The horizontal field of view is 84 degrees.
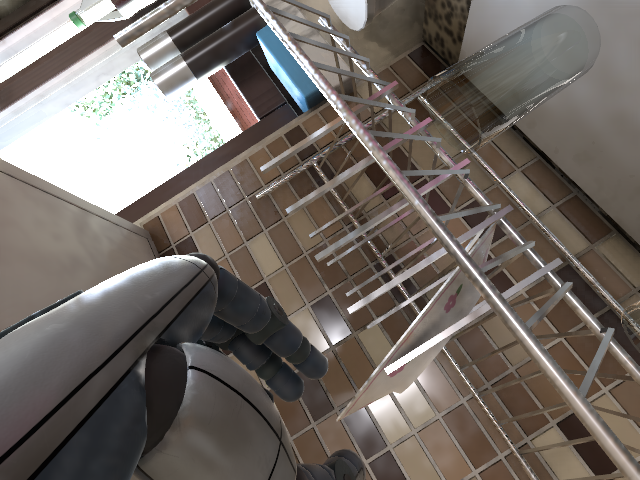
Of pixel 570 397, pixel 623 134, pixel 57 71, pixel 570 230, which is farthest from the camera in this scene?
pixel 57 71

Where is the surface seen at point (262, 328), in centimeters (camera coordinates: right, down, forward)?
(-2.4, 3.8, 15.1)

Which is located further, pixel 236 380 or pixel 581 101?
pixel 581 101

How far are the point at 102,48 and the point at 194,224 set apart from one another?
1.756 ft

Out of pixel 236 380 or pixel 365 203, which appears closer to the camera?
pixel 236 380

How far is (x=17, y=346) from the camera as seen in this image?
60 mm

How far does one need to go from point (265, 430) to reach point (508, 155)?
0.427 metres

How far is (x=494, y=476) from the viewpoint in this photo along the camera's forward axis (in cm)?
32.5

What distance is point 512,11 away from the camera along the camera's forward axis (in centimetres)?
31.3

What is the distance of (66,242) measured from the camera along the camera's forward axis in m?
0.310

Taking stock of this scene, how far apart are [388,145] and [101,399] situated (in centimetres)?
18.6

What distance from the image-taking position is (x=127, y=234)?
41.7 cm

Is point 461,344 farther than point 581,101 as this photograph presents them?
Yes

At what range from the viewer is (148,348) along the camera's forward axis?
2.93 inches

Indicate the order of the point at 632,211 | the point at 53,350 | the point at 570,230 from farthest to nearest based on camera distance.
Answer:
the point at 570,230 > the point at 632,211 > the point at 53,350

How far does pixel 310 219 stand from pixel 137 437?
381 mm

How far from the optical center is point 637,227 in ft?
1.070

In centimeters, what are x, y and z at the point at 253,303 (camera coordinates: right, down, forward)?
(-2.7, 2.6, 14.4)

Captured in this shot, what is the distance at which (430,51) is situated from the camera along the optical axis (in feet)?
1.565

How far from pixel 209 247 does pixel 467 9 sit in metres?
0.398

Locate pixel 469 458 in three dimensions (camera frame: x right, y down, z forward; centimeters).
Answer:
(14.0, 20.5, 33.3)

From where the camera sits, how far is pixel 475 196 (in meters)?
0.208

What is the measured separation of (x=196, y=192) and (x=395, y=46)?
0.342 metres
